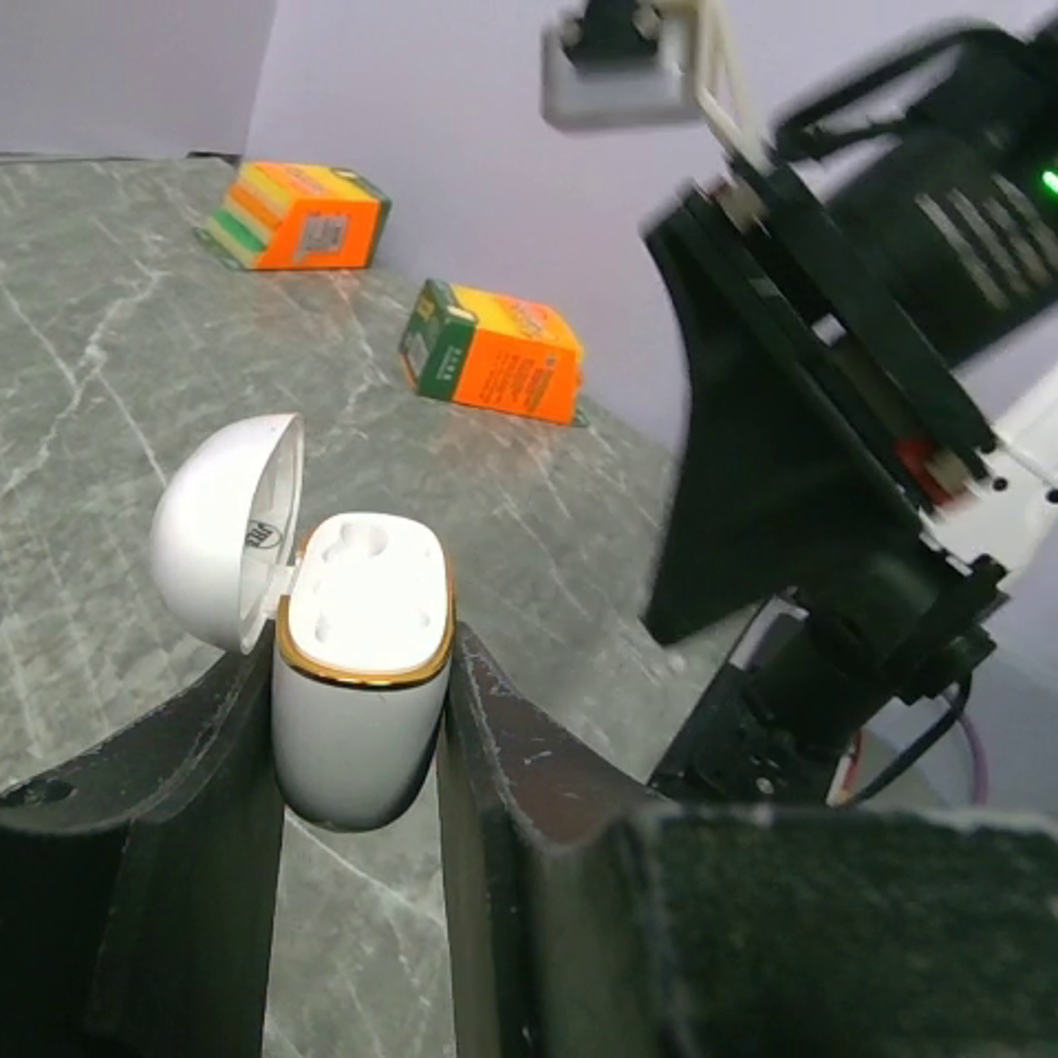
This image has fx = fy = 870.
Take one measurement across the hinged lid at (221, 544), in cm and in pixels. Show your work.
Actual size: about 3.1 cm
Opposite edges: (209, 643), (237, 424)
Apparent size = sqrt((237 - 209)^2 + (643 - 424)^2) = 221 px
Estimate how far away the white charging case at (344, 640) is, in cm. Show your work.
Actual size: about 5.4 cm
Opposite edges: (218, 431), (425, 775)
Apparent size = sqrt((425 - 218)^2 + (775 - 431)^2) = 401 px
Depth = focal length * actual size / apparent size = 870 * 5.4 / 401 = 11.7 cm
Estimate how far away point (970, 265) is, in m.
0.19
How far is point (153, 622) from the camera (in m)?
0.41
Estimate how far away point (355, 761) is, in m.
0.11
